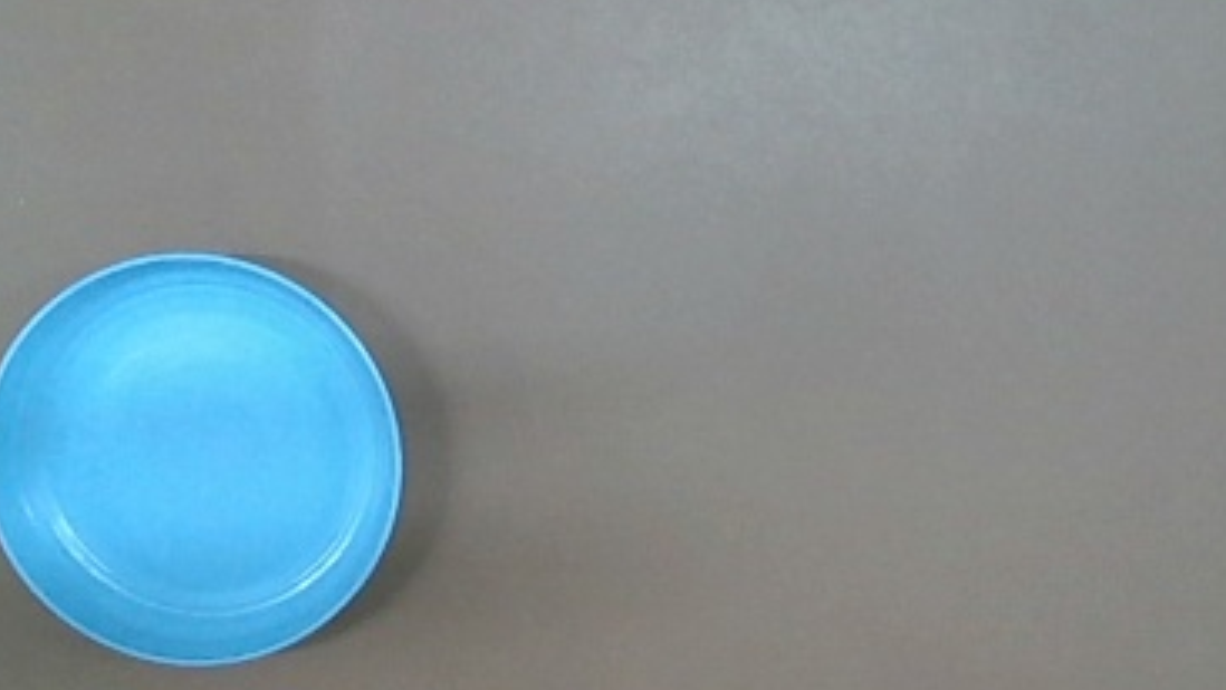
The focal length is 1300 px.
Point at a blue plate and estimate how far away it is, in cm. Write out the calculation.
Location: (192, 443)
Edge pixels: (190, 256), (190, 664)
Apparent size = 664 − 256 = 408 px
Real size ≈ 19.7 cm
Depth = focal length × real size ÷ apparent size = 1300 × 19.7 ÷ 408 = 62.8 cm
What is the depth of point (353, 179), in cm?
61.8
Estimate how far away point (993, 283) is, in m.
0.631
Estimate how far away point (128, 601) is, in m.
0.628
